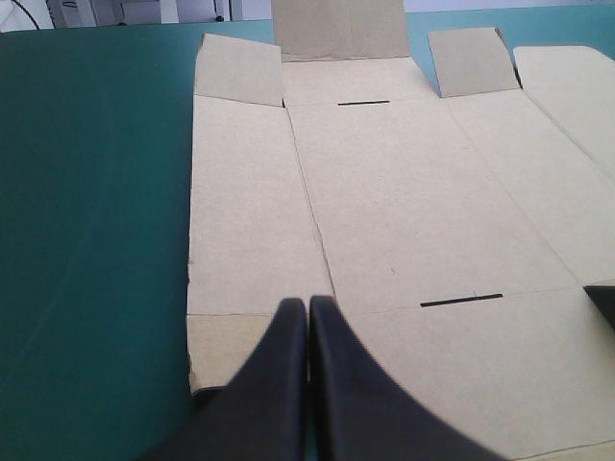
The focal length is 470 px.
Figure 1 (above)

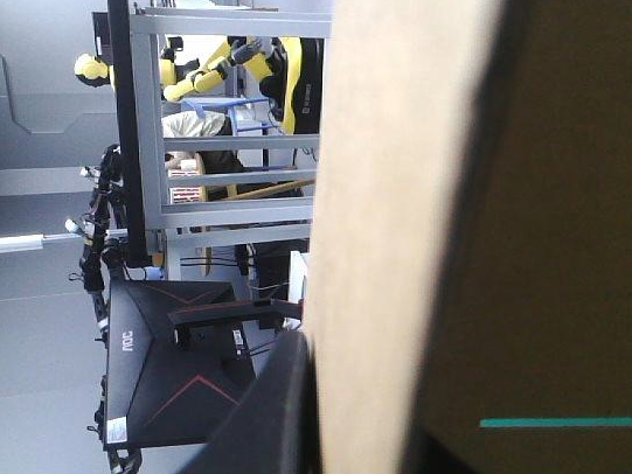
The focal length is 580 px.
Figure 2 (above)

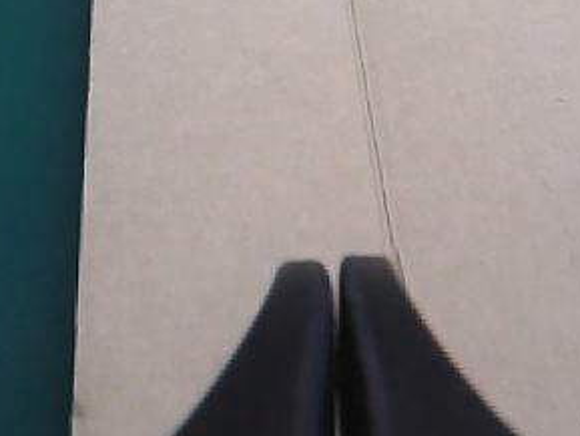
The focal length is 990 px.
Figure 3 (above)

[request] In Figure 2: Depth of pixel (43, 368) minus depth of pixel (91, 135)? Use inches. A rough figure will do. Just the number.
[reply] -66
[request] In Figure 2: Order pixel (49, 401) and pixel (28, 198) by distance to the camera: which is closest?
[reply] pixel (49, 401)
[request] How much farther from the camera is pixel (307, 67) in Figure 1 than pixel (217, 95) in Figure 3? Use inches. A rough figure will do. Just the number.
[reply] 8
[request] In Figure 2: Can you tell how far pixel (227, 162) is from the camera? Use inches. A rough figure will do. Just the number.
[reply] 126
